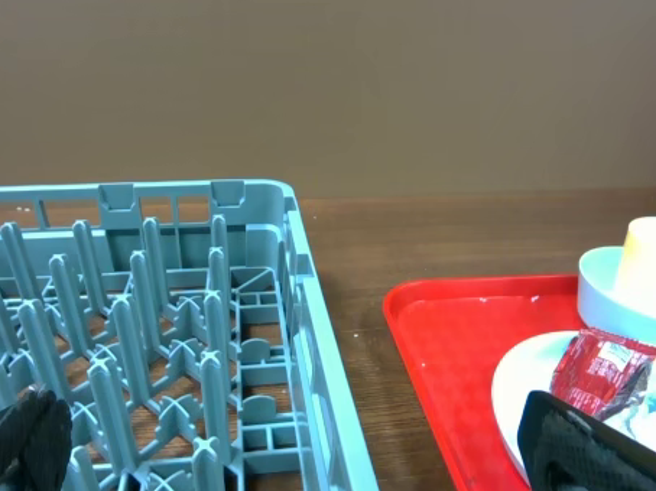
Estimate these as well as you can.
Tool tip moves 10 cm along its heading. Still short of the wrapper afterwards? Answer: yes
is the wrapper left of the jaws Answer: no
